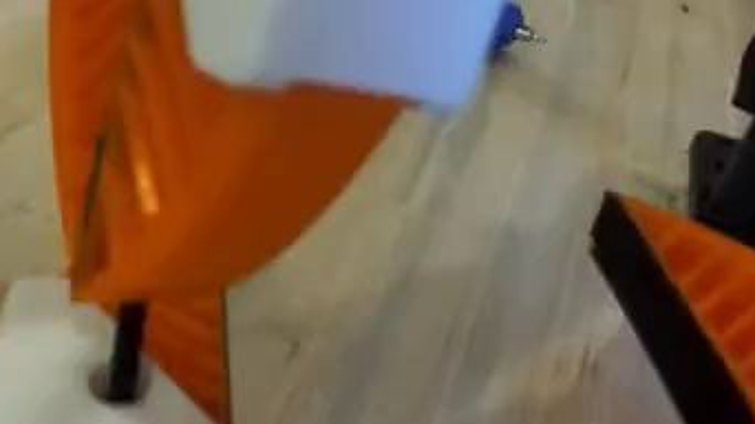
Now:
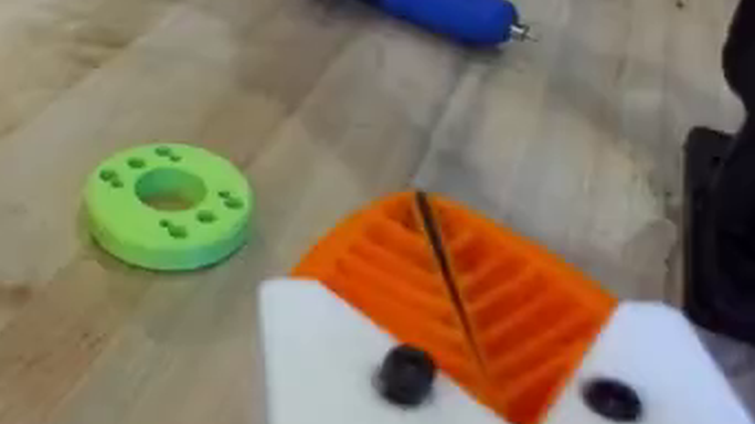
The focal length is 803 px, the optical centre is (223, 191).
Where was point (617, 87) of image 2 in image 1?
[621, 89]
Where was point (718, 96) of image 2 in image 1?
[723, 100]
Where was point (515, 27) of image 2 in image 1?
[520, 29]
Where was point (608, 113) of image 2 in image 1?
[612, 116]
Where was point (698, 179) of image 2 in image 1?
[702, 183]
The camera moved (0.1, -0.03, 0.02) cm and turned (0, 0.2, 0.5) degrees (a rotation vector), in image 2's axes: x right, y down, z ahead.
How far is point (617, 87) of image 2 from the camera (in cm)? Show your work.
Match in image 1: (621, 89)
Lens distortion: small
With the camera's turn undone = (621, 89) rotated by (0, -0.2, -0.5) degrees = (617, 86)
Disparity in y = 86 - 87 = -1 px, too small to triangulate
Depth ≈ 60.0 cm
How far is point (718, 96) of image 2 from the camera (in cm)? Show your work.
Match in image 1: (723, 100)
Lens distortion: small
With the camera's turn undone = (723, 100) rotated by (0, -0.2, -0.5) degrees = (718, 96)
Disparity in x = 718 - 718 = 0 px, too small to triangulate
Depth ≈ 60.5 cm
